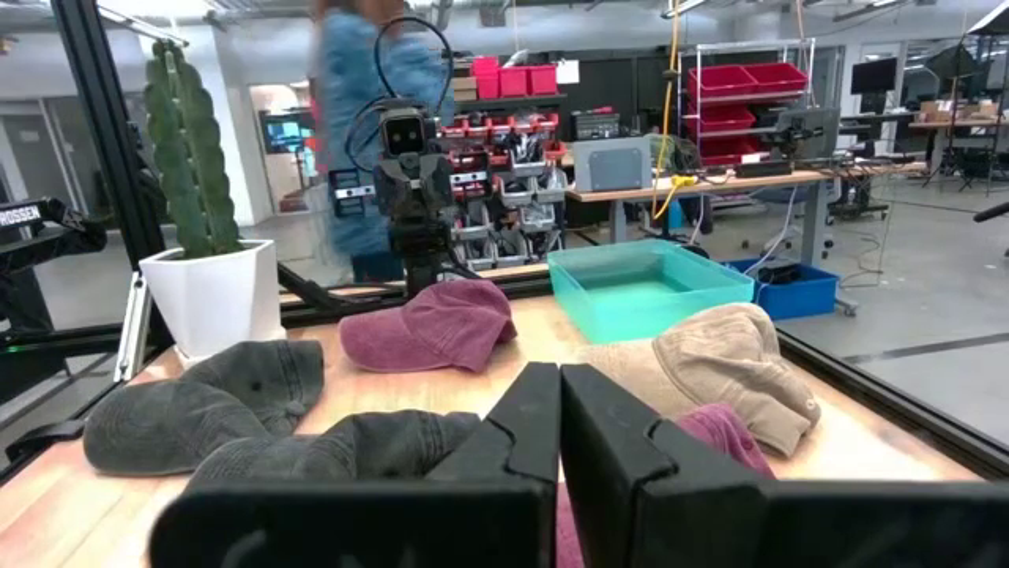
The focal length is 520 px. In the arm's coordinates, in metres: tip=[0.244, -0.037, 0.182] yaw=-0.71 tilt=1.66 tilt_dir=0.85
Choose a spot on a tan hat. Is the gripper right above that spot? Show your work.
Tan hat: at (713, 362)
Where the gripper would land: below the image
Gap right in the image ≈ 0.145 m
Gap up in the image ≈ 0.289 m
Image right, in the arm's axes = (cos(yaw), sin(yaw)) = (cos(-0.71), sin(-0.71)) = (0.758, -0.652)
Image up, in the arm's axes = (-sin(yaw), cos(yaw)) = (0.652, 0.758)
Move = gap right * image right + gap up * image up = 0.145 * (0.758, -0.652) + 0.289 * (0.652, 0.758) = (0.298, 0.125) m
Target = tip + move = (0.244, -0.037) + (0.298, 0.125) = (0.542, 0.088) m
Distance to move = sqrt(0.298^2 + 0.125^2) = 0.323 m
Lined up (within 0.02 m)? 0.323 >= 0.02, so no
